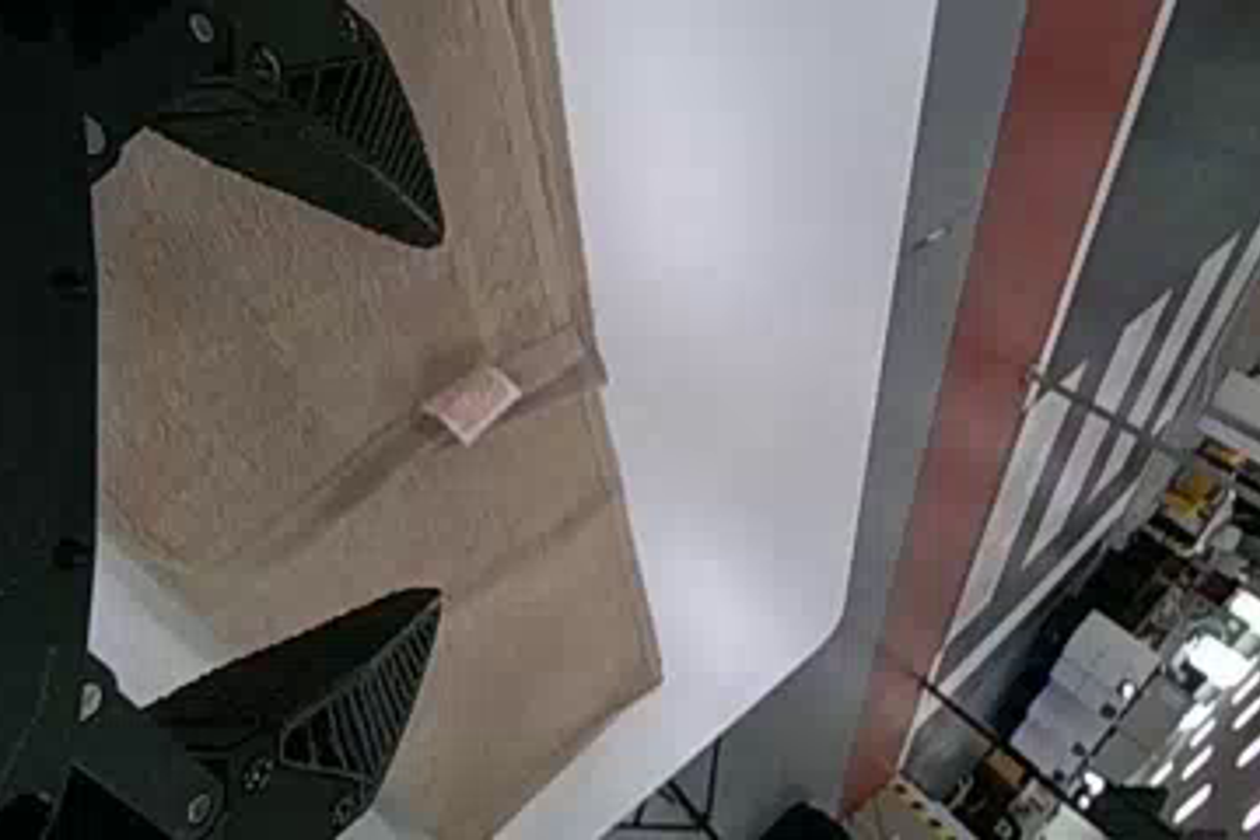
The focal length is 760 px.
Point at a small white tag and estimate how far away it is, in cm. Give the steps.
Pixel: (474, 404)
Endpoints: (446, 426), (501, 371)
Span in pixels = sqrt((501 - 446)^2 + (426 - 371)^2) = 78 px
True span ≈ 3.0 cm
Depth = focal length * true span / span in pixels = 760 * 3.0 / 78 = 29.2 cm
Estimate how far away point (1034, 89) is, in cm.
218.8
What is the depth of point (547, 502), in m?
0.357
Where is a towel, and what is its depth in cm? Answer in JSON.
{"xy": [250, 365], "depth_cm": 24.0}
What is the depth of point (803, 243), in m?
0.401
